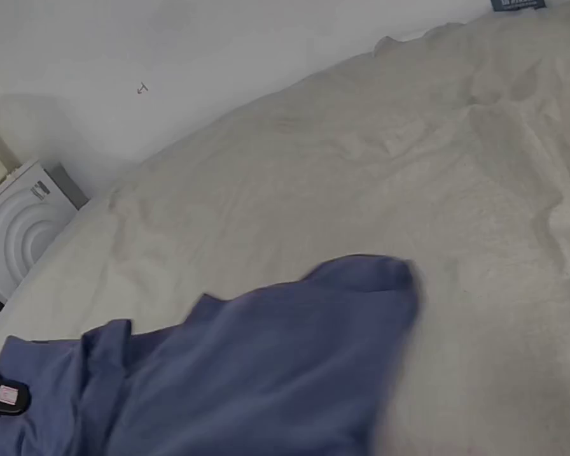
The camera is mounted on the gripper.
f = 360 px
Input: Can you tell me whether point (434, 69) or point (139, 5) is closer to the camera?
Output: point (434, 69)
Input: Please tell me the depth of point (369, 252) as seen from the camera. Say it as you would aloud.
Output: two hundred sixty-six millimetres
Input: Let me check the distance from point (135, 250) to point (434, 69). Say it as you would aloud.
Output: five hundred fifty-three millimetres
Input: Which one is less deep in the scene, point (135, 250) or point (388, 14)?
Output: point (135, 250)
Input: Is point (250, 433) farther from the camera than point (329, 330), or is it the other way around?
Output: point (329, 330)
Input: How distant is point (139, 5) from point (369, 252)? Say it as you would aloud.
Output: one thousand two hundred eighty-nine millimetres
